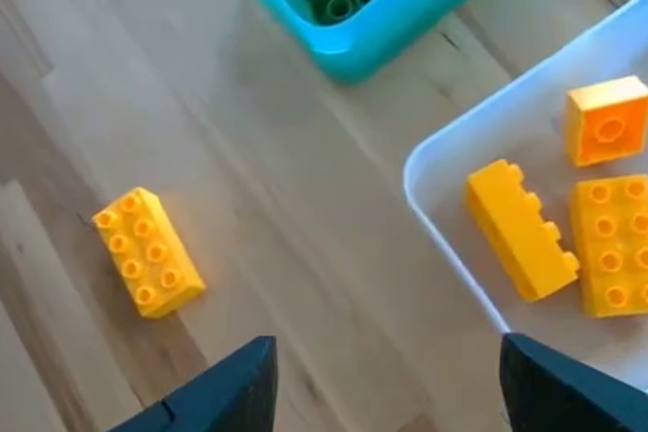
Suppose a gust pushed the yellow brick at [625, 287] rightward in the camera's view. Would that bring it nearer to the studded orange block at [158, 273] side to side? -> No.
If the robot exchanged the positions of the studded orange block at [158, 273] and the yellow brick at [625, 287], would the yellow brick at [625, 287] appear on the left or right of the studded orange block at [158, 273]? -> Left.
